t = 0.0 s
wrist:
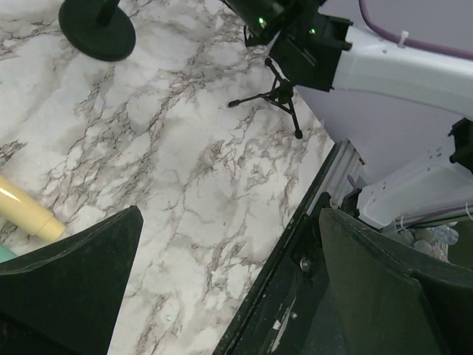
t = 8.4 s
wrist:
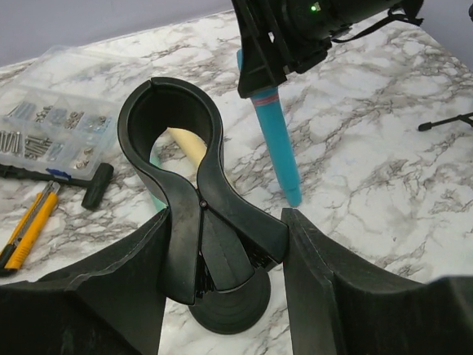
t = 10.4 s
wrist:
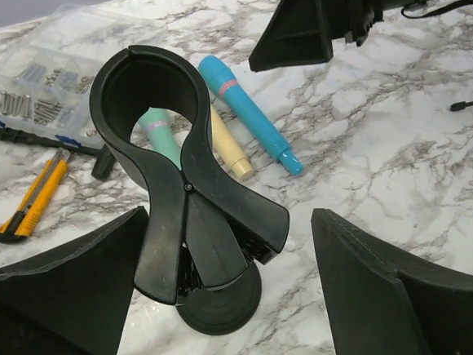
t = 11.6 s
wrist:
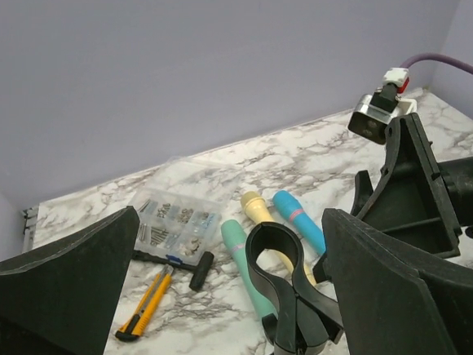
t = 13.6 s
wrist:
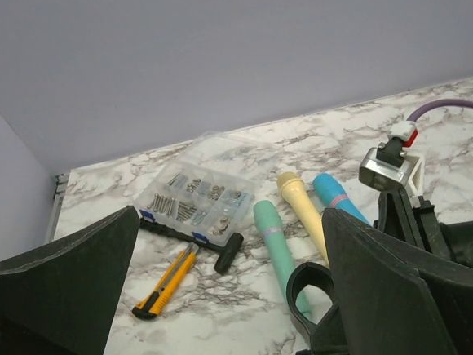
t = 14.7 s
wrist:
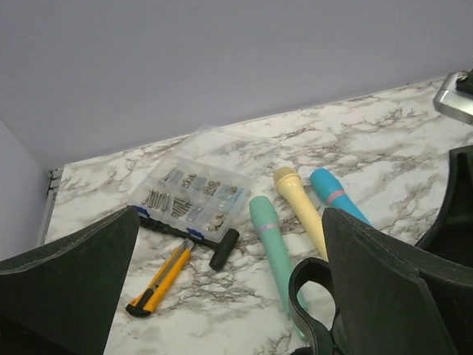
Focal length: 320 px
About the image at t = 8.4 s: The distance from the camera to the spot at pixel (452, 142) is 56.4 cm.
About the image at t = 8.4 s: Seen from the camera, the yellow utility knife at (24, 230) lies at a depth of 43.5 cm.
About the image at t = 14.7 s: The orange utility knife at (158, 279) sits 50.1 cm from the camera.
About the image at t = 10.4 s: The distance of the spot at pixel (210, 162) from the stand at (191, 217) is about 2.0 cm.
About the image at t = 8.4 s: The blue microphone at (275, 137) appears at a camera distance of 41.9 cm.
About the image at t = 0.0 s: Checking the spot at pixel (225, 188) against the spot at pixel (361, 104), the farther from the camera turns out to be the spot at pixel (361, 104).
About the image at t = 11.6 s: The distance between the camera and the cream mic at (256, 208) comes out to 63.5 cm.
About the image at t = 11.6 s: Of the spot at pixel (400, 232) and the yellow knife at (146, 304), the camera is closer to the spot at pixel (400, 232).
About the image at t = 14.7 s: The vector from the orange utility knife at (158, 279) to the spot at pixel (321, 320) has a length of 25.1 cm.
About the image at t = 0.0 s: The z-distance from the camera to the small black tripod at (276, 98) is 69.0 cm.
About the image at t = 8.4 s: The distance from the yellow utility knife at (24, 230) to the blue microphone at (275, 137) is 36.0 cm.
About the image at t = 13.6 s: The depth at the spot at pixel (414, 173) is 25.5 cm.
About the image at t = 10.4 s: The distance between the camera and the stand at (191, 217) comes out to 10.4 cm.
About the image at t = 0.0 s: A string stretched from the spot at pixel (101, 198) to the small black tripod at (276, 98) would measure 42.4 cm.
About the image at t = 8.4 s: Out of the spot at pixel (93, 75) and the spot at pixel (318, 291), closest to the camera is the spot at pixel (318, 291).
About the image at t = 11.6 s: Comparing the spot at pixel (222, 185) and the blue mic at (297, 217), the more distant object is the spot at pixel (222, 185).
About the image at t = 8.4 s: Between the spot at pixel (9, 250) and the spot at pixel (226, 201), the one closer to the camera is the spot at pixel (226, 201).
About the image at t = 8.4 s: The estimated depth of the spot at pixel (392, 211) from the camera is 48.9 cm.
